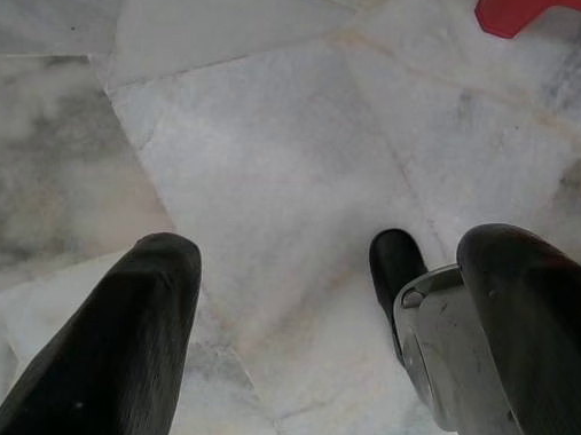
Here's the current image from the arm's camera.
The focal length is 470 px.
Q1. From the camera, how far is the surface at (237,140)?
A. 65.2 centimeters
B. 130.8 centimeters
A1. A

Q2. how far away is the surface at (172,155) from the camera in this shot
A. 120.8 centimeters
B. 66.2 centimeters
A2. B

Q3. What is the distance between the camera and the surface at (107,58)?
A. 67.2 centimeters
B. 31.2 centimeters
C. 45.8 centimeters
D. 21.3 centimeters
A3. A

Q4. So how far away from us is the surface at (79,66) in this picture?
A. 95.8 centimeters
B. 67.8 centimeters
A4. B

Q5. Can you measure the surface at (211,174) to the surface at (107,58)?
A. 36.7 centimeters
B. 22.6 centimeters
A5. B

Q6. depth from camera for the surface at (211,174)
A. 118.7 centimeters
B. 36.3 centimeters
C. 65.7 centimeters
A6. C

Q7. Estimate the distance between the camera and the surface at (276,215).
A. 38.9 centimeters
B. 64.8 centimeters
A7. B

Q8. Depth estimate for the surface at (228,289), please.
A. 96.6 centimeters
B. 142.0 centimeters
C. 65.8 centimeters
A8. C

